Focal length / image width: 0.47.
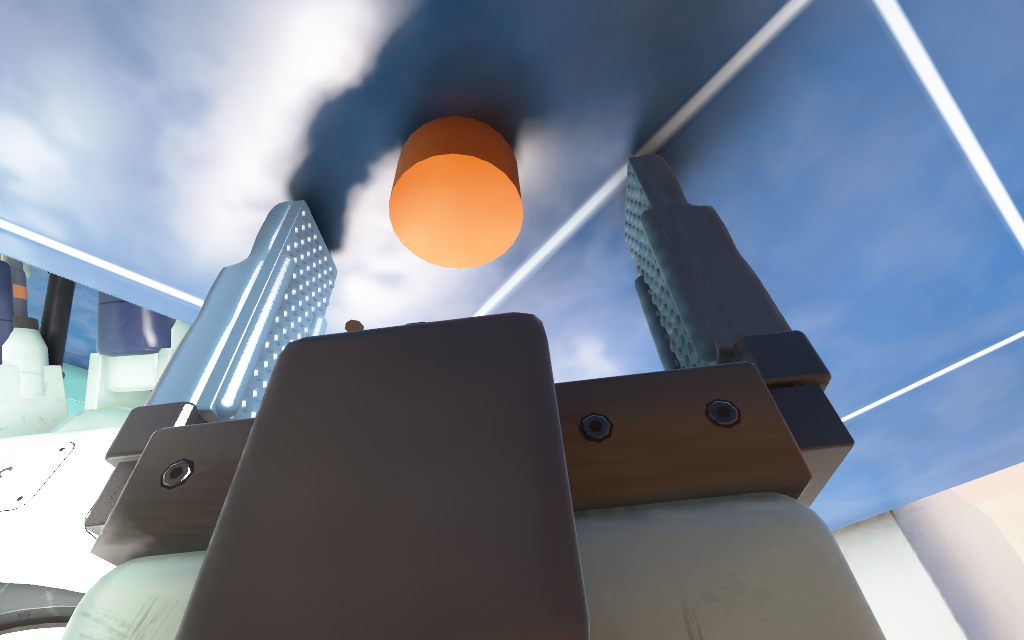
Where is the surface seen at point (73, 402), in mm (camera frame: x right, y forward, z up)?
(-1186, 1339, -223)

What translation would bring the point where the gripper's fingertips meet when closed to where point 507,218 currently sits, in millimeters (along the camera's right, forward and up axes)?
(11, -19, -4)

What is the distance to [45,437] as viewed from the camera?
0.371m

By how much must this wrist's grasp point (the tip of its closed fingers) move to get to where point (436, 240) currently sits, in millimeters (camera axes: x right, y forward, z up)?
(-9, -16, -10)

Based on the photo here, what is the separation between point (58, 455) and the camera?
35.3 centimetres

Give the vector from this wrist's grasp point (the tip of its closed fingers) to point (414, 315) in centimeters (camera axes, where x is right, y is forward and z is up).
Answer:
(-2.5, 3.5, -3.0)

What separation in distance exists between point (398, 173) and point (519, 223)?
0.113 feet

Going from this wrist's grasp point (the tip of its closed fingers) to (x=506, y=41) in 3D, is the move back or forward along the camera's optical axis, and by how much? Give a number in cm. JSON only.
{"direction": "back", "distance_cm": 3.0}

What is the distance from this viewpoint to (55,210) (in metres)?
0.150

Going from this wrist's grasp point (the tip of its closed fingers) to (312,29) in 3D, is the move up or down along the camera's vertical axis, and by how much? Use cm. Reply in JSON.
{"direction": "up", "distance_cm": 3.9}

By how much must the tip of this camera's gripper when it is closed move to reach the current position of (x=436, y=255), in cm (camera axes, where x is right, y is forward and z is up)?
(-0.9, -1.2, -1.3)

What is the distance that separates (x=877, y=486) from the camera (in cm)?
32.0

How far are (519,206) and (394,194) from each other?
0.108 ft

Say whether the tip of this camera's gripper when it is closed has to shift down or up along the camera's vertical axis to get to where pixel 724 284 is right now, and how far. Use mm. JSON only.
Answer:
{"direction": "down", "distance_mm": 25}

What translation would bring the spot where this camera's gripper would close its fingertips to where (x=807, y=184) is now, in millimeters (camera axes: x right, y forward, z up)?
(107, 4, 11)

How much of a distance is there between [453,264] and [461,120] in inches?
1.56

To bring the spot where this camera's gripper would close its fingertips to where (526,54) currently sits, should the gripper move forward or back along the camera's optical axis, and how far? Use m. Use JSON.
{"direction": "back", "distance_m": 0.028}

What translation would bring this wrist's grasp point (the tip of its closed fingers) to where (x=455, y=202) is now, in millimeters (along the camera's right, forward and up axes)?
(-3, -24, -1)

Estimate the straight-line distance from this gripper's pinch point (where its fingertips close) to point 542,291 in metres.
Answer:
0.044

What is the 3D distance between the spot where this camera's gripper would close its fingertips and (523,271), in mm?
32
